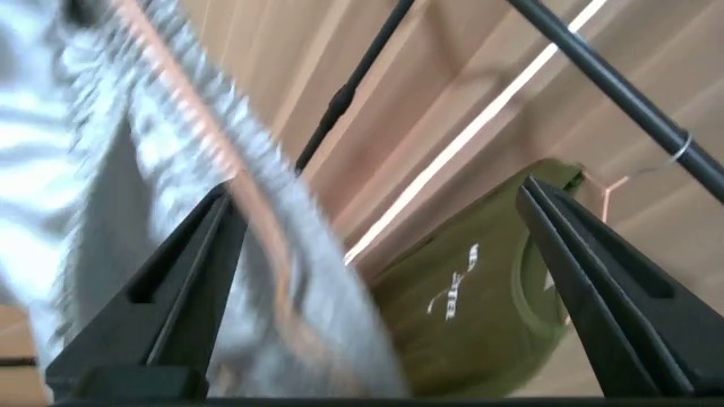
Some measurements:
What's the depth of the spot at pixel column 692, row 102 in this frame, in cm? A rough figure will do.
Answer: 45 centimetres
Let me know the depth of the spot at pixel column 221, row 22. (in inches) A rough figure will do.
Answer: 40 inches
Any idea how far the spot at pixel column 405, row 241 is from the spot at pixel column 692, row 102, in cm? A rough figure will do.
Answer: 53 centimetres
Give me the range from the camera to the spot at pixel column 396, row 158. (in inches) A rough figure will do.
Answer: 30 inches
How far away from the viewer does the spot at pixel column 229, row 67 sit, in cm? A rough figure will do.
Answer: 108 centimetres
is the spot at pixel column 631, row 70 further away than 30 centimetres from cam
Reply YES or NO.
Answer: YES
